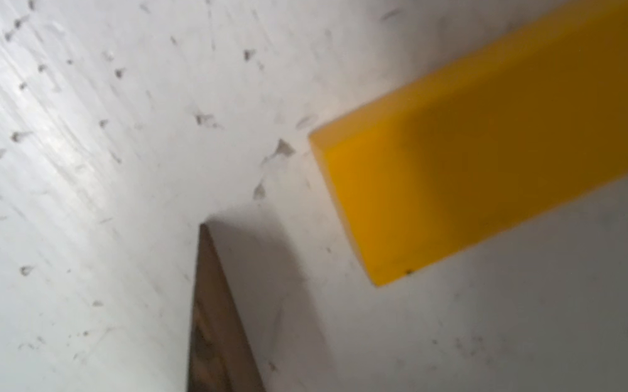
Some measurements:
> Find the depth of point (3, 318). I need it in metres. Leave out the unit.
0.086
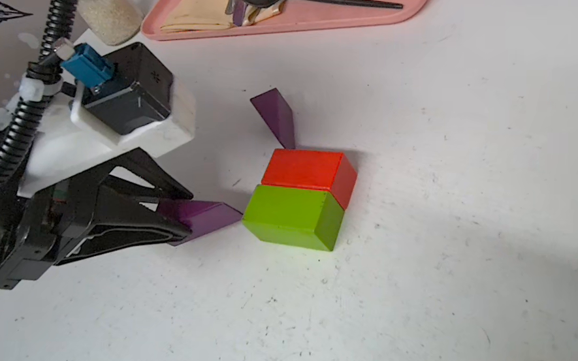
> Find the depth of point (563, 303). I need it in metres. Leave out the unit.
0.218
